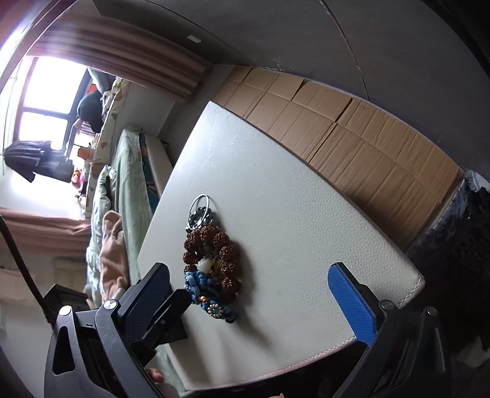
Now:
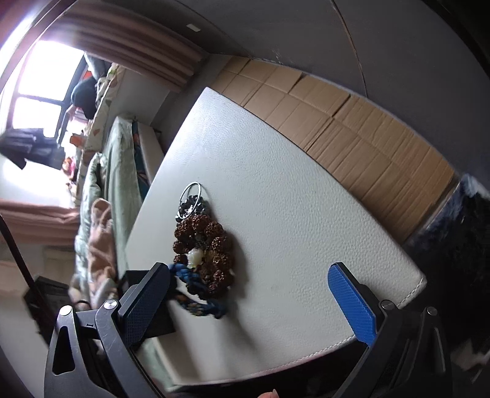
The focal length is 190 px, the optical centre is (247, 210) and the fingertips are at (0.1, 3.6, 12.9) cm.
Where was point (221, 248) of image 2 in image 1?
[228, 256]
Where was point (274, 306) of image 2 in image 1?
[279, 310]
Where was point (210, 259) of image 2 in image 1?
[219, 268]
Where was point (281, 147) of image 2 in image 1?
[283, 159]
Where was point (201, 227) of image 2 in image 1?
[208, 238]
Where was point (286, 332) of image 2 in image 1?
[292, 335]
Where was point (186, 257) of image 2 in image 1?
[196, 267]
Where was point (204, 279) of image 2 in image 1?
[213, 287]
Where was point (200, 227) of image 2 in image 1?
[208, 238]
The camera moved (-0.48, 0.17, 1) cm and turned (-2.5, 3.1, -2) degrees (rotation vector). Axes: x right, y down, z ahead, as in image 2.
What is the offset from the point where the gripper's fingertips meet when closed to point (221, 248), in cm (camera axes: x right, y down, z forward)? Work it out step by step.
Same point in image 1: (228, 256)
Lens distortion: small
Corrected for the turn = (228, 256) rotated by (2.5, -3.1, 2) degrees = (216, 247)
Shift in x = 216 - 221 = -5 px, too small to triangulate
Estimated depth: about 17.7 cm
Right of the camera: about -2.6 cm
Down from the camera: about 3.6 cm
Offset = (right, down, depth) - fingertips = (-2.6, 3.6, 17.7) - (0.1, 3.6, 12.9) = (-2.7, 0.0, 4.8) cm
Between the fingers? no
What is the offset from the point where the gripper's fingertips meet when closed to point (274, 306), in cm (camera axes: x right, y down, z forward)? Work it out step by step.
Same point in image 1: (279, 310)
Lens distortion: too large to triangulate
Estimated depth: about 14.5 cm
Right of the camera: about 2.2 cm
Down from the camera: about 8.1 cm
Offset = (right, down, depth) - fingertips = (2.2, 8.1, 14.5) - (0.1, 3.6, 12.9) = (2.1, 4.5, 1.6) cm
Between the fingers? no
